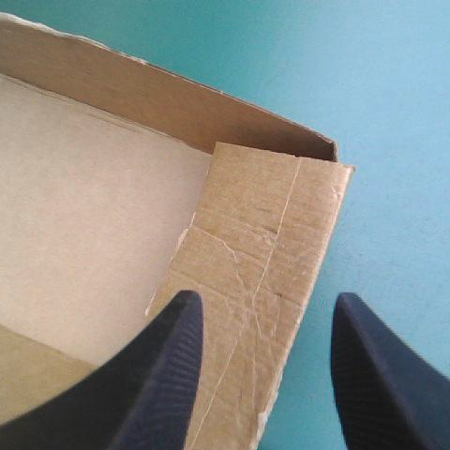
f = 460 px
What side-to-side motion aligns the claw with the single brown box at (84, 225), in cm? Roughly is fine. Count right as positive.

-13

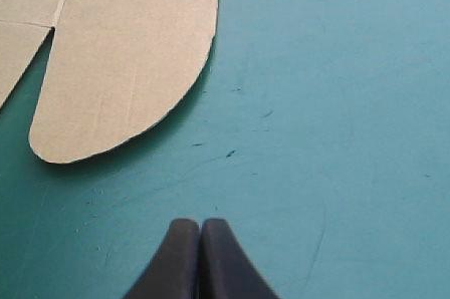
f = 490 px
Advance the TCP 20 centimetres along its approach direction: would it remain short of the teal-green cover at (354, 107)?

no

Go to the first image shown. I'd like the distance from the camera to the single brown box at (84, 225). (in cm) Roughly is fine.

34

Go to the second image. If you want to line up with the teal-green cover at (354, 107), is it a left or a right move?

right

